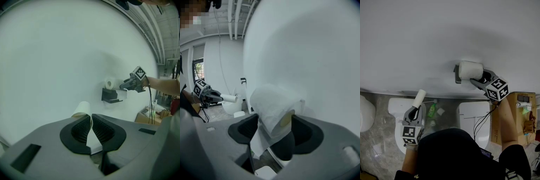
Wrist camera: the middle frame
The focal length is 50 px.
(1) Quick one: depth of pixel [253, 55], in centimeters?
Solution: 38.4 centimeters
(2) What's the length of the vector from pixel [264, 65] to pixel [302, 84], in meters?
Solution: 0.193 meters
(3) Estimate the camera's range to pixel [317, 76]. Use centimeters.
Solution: 7.3 centimeters
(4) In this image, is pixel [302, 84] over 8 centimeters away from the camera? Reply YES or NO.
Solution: YES
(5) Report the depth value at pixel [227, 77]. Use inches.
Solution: 63.8 inches
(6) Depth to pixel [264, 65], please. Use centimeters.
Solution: 23.6 centimeters
